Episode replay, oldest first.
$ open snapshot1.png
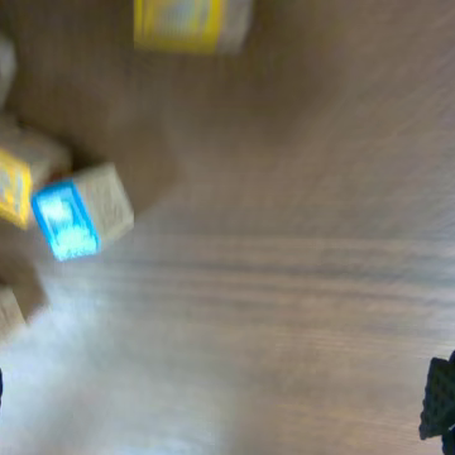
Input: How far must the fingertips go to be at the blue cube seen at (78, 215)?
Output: 0.104 metres
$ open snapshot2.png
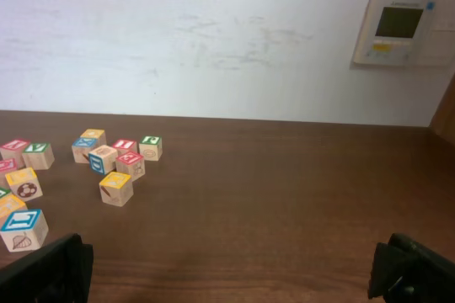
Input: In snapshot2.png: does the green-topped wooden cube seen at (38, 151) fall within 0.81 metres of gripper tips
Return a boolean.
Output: True
